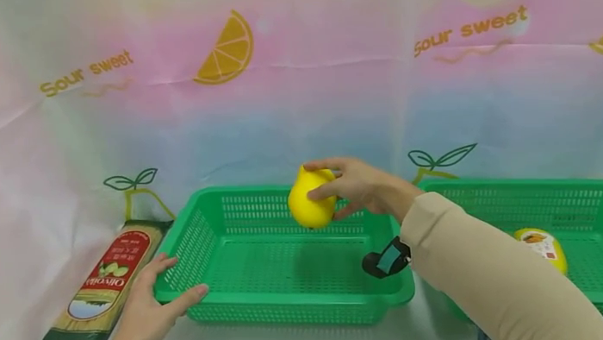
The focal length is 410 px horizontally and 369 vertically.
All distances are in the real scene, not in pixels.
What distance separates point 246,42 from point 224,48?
1.31 inches

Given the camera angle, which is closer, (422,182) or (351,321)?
(351,321)

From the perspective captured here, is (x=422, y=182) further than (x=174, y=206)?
No

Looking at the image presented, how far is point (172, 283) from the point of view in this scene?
1.823 feet

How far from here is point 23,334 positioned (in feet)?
1.682

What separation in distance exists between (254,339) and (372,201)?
27.1cm

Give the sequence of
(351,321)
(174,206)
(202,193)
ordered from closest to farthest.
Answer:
(351,321) < (202,193) < (174,206)

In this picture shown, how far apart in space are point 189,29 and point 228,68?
0.078m

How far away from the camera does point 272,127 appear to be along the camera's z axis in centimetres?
64.2

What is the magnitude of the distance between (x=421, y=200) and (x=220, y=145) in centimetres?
37.8

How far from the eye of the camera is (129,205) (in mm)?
749

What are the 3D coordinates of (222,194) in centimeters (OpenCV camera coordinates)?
(-13.0, 4.5, 67.3)

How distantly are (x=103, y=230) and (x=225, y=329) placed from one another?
0.985 ft

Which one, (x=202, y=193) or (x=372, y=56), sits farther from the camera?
(x=202, y=193)

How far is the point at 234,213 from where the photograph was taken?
2.328ft

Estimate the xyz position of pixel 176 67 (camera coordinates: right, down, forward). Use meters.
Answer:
(-0.182, -0.165, 0.590)

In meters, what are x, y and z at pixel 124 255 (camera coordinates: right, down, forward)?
(-0.288, 0.154, 0.659)

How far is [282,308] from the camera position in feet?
1.851

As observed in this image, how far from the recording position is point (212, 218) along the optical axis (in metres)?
0.696

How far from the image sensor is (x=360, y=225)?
0.698 meters

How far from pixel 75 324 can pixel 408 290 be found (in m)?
0.446

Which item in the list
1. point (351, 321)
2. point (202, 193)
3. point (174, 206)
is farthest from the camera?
point (174, 206)

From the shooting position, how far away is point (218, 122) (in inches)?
25.15
